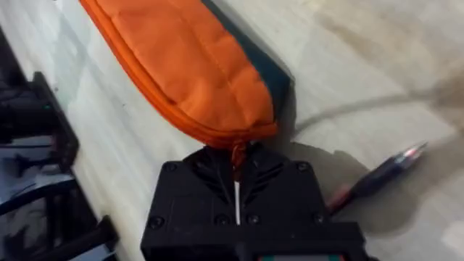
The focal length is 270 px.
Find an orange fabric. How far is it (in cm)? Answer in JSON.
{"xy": [181, 56], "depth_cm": 16.8}
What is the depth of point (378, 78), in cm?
17.0
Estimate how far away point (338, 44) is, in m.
0.183
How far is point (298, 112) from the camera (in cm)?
20.6
